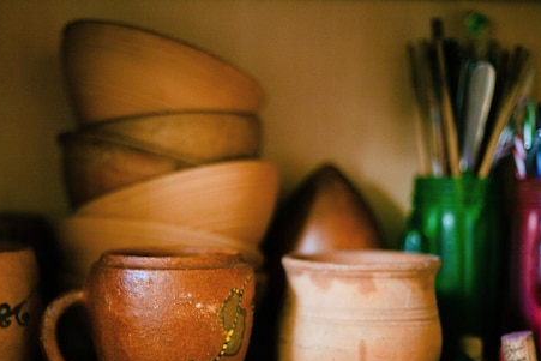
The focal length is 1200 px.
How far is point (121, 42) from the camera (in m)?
0.81
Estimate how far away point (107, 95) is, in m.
0.82
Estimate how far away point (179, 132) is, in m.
0.82
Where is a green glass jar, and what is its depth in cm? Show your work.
Position in the image: (461, 252)
Edge pixels: (446, 178), (487, 360)
Size in the image = √((487 − 446)² + (360 − 178)²) = 187 px
Real size ≈ 13.3 cm
Distance from the camera = focal length × real size ÷ size in the image = 1200 × 13.3 ÷ 187 = 85.3 cm
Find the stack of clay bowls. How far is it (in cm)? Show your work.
Position in the image: (157, 149)
Edge pixels: (92, 19), (256, 266)
Size in the image = √((256 − 92)² + (266 − 19)²) = 296 px
Real size ≈ 20.2 cm
Distance from the camera = focal length × real size ÷ size in the image = 1200 × 20.2 ÷ 296 = 81.9 cm
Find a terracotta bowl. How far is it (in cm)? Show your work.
Position in the image: (132, 234)
Edge pixels: (58, 241), (259, 251)
Size in the image = √((259 − 58)² + (251 − 241)²) = 201 px
Real size ≈ 13.8 cm
Distance from the camera = focal length × real size ÷ size in the image = 1200 × 13.8 ÷ 201 = 82.4 cm
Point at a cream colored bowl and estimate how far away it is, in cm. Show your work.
Position in the image: (202, 200)
Edge pixels: (77, 210), (276, 196)
Size in the image = √((276 − 77)² + (210 − 196)²) = 199 px
Real size ≈ 13.5 cm
Distance from the camera = focal length × real size ÷ size in the image = 1200 × 13.5 ÷ 199 = 81.4 cm
